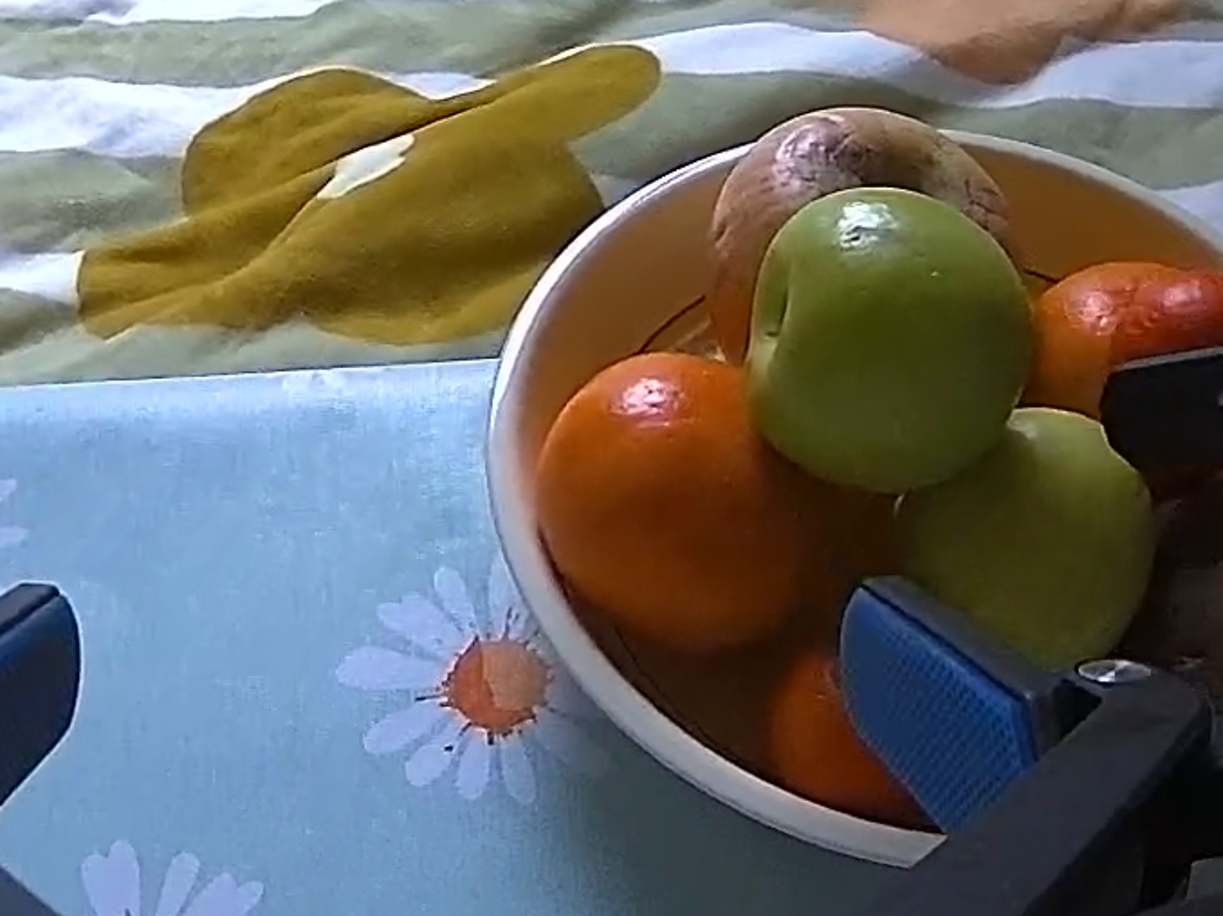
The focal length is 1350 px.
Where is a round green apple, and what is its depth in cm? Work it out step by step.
Location: (886, 359)
Opposite edges: (869, 491), (912, 191)
Size in pixels = sqrt((912 - 869)^2 + (491 - 191)^2) = 303 px
Real size ≈ 5.2 cm
Depth = focal length * real size / size in pixels = 1350 * 5.2 / 303 = 23.2 cm
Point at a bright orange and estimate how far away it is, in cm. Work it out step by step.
Location: (675, 523)
Opposite edges: (592, 379), (754, 641)
Size in pixels = sqrt((754 - 592)^2 + (641 - 379)^2) = 308 px
Real size ≈ 5.8 cm
Depth = focal length * real size / size in pixels = 1350 * 5.8 / 308 = 25.4 cm
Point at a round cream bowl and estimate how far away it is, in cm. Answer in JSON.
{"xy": [616, 294], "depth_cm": 31.0}
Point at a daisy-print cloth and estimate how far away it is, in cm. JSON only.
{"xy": [323, 760], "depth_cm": 25.9}
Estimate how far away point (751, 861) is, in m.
0.235
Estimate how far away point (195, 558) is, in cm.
29.8
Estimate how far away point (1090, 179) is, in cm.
31.4
